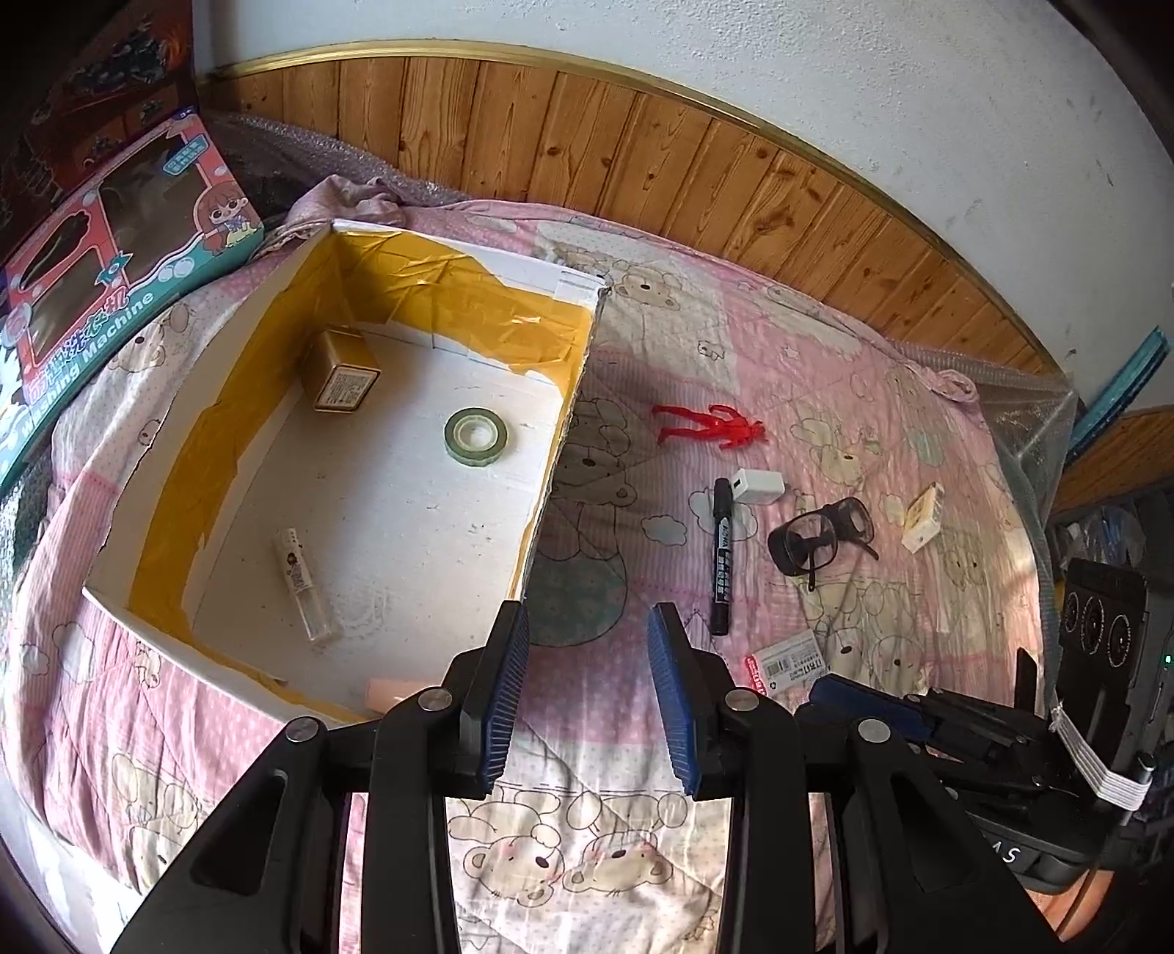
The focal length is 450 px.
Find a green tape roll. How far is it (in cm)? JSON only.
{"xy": [475, 437], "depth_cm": 34.4}
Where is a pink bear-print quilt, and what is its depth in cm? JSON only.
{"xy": [843, 352], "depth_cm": 57.4}
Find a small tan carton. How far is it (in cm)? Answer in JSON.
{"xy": [342, 366], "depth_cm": 27.9}
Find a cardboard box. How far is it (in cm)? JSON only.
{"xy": [520, 489], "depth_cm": 33.8}
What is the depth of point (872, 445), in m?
0.492
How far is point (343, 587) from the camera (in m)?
0.270
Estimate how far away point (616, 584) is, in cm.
32.6
